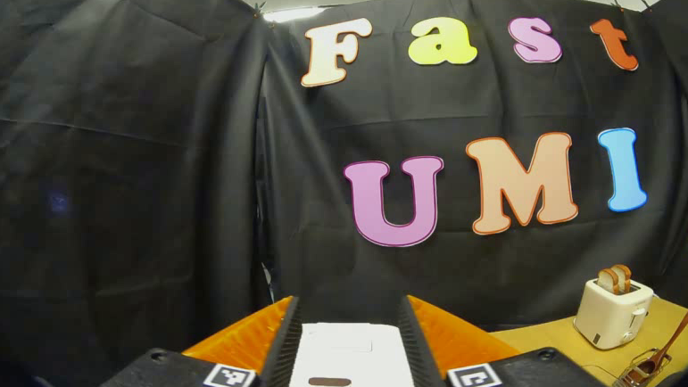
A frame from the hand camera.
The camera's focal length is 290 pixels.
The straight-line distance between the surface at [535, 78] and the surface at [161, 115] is 117.6 centimeters.
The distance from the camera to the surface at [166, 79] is 62.7 centimeters.
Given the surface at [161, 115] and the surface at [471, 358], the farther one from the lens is the surface at [161, 115].
